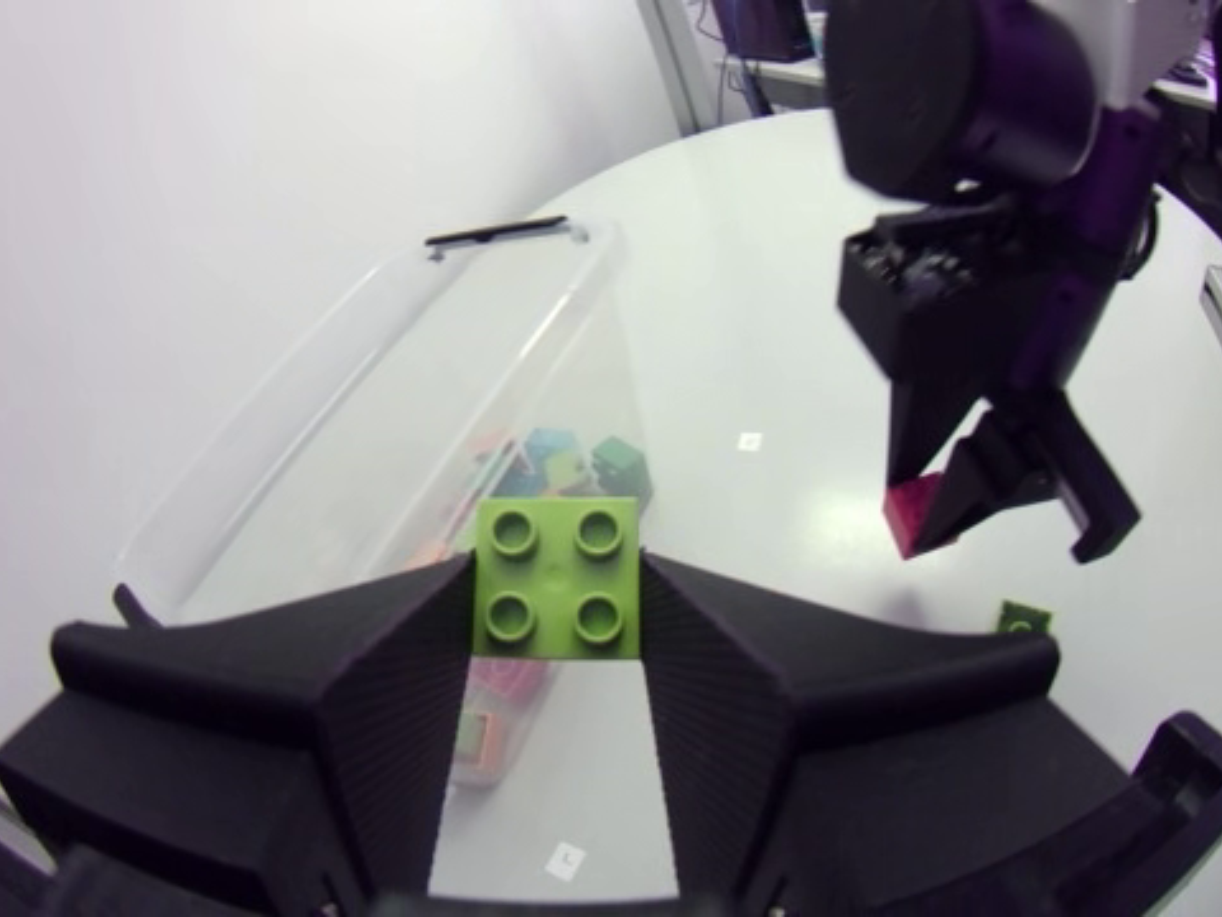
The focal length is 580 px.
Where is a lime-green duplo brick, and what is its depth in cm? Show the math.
Position in the image: (558, 546)
Edge pixels: (556, 500), (556, 658)
Size in pixels = 658 - 500 = 158 px
Actual size ~ 2.9 cm
Depth = focal length * actual size / size in pixels = 580 * 2.9 / 158 = 10.6 cm
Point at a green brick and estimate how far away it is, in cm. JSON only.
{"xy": [1027, 615], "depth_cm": 19.6}
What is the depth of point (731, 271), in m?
0.531
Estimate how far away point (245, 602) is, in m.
0.286
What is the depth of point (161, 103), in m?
0.412
